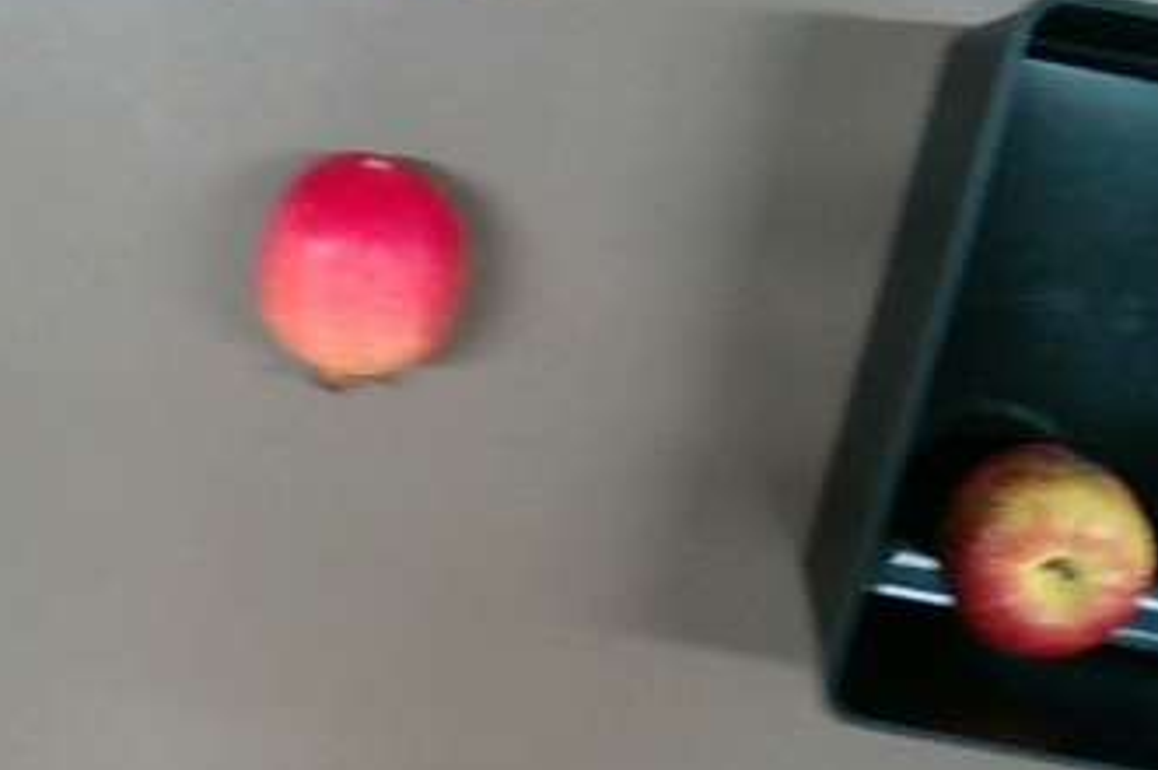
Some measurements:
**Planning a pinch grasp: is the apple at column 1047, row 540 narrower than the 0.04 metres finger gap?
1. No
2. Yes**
1. No

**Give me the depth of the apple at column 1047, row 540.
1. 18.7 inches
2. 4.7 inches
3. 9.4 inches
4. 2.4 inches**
1. 18.7 inches

